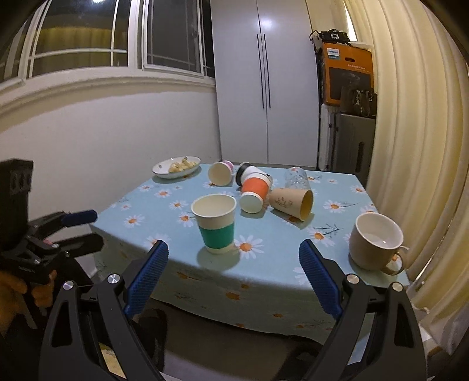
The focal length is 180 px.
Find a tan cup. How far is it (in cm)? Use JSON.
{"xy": [295, 202], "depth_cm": 35.8}
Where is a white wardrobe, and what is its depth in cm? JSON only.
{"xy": [266, 74], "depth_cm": 139.7}
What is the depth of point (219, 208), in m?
0.32
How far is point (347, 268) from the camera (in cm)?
24.4
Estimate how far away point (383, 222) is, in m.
0.24
